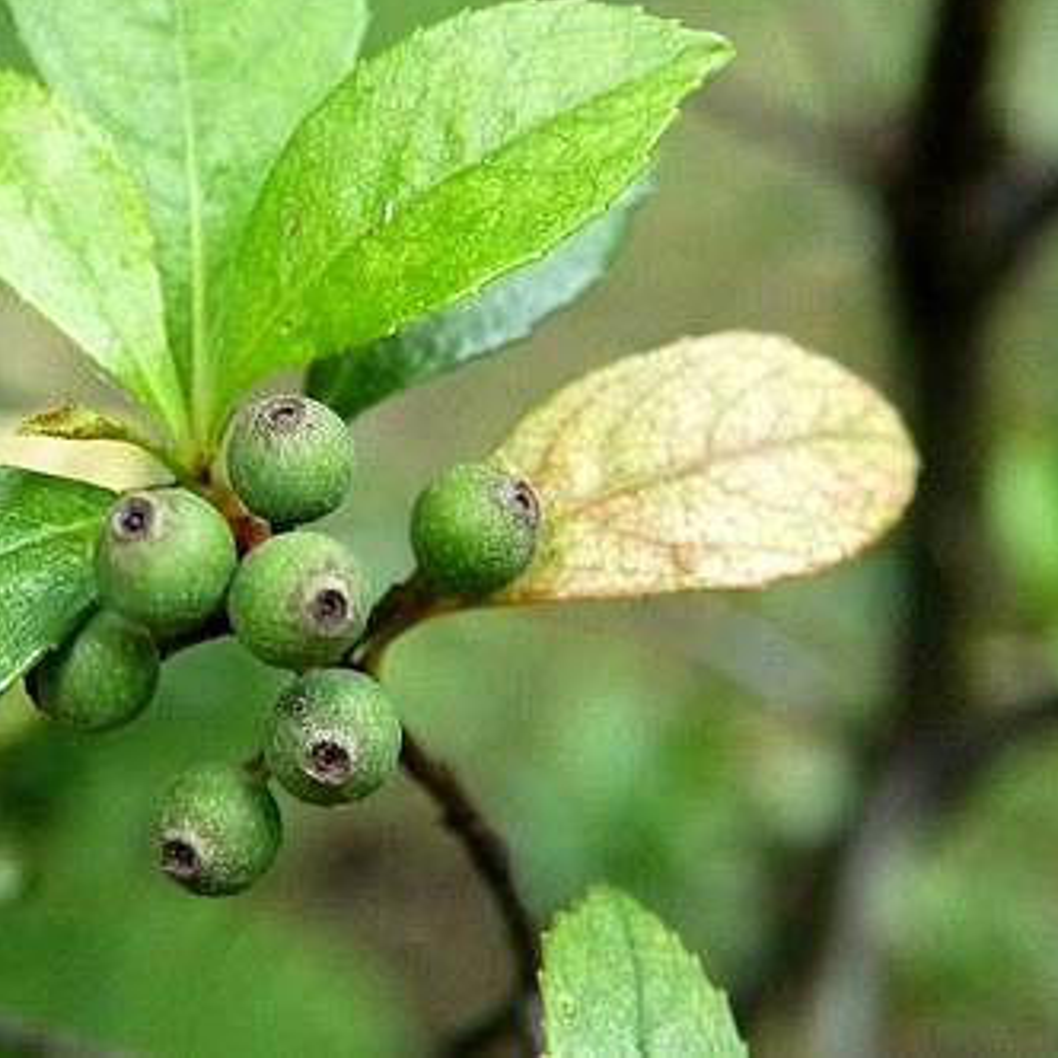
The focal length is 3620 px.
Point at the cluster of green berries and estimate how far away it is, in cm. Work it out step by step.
Position in the image: (272, 619)
Edges: (157, 855), (457, 466)
Apparent span = √((457 − 157)² + (855 − 466)²) = 491 px
Physical span ≈ 2.7 cm
Depth = focal length × physical span / apparent span = 3620 × 2.7 / 491 = 19.9 cm
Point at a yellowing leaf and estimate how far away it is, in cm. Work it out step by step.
Position in the image: (705, 470)
Edges: (543, 498), (906, 438)
Apparent span = √((906 − 543)² + (498 − 438)²) = 368 px
Physical span ≈ 2.2 cm
Depth = focal length × physical span / apparent span = 3620 × 2.2 / 368 = 21.6 cm
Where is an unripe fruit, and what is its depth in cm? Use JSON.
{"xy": [164, 559], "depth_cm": 19.3}
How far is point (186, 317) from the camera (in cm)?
22.5
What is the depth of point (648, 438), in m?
0.22
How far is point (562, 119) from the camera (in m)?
0.20
